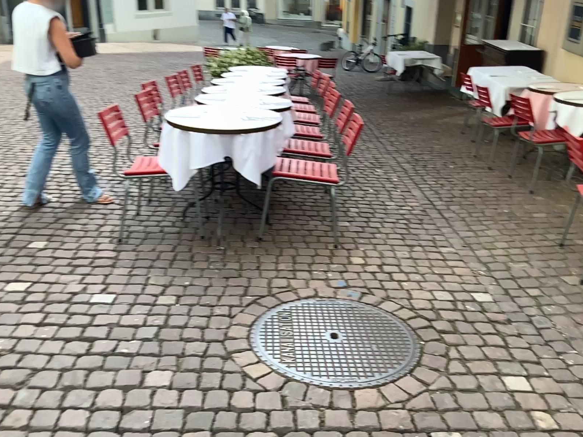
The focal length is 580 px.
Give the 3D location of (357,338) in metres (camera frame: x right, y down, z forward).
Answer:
(0.28, 0.52, 2.52)

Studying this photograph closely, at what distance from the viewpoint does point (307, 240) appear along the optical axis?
3694mm

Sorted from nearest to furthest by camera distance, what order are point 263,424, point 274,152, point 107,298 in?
point 263,424
point 107,298
point 274,152

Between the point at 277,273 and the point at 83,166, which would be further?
the point at 83,166

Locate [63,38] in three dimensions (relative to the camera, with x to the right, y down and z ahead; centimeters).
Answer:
(-154, -122, 393)

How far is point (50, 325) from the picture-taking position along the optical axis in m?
2.51

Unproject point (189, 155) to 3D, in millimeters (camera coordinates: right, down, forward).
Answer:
(-589, -364, 3368)

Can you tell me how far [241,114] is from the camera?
11.6ft

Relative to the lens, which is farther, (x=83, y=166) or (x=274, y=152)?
(x=83, y=166)

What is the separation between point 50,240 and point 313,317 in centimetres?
175

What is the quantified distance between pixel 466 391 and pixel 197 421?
1003 millimetres

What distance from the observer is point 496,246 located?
3.69 m

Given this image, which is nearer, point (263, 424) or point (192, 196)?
point (263, 424)

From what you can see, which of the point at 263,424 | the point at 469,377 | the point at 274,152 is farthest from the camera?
the point at 274,152

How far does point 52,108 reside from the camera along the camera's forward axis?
3921 millimetres

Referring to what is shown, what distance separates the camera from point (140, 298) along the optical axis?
2794mm

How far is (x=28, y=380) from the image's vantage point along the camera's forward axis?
2132 millimetres

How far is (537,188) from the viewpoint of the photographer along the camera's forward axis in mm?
4968

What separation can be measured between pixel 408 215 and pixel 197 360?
2.36 meters

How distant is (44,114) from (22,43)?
1.63 feet

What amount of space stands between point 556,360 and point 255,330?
126cm

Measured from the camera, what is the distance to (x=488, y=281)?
3.17m

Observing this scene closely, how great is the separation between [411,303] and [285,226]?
1.27 m
